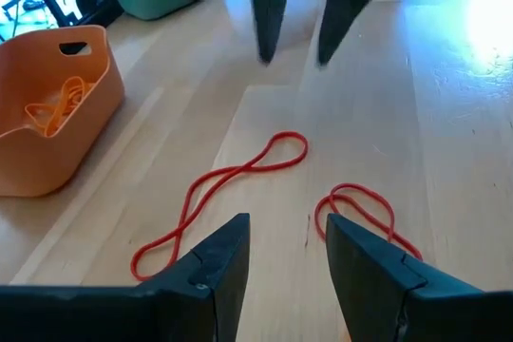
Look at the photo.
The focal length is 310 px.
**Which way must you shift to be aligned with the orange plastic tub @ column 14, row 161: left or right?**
Left

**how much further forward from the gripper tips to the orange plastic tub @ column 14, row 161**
Roughly 81 millimeters

